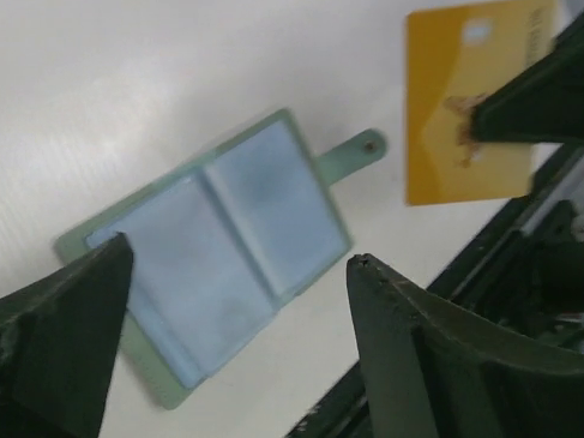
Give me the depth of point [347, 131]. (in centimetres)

33.7cm.

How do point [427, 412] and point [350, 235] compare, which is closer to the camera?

Point [427, 412].

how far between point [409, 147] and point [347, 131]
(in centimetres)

13.9cm.

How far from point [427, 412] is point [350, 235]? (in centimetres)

23.8cm.

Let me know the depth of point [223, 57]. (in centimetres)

28.2cm.

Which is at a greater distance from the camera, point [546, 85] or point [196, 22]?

Point [196, 22].

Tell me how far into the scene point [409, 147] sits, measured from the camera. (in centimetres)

20.3cm.

